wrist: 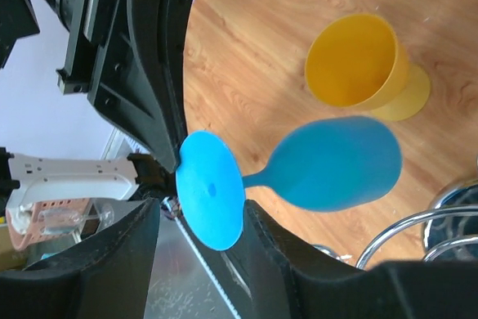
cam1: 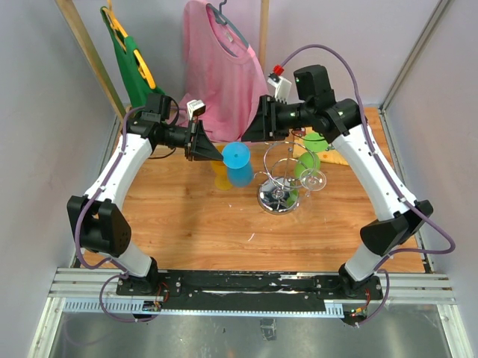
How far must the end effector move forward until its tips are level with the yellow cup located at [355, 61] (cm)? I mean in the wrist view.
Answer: 22.9 centimeters
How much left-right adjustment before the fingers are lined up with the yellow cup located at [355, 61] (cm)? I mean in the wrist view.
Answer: Right by 16.1 centimeters
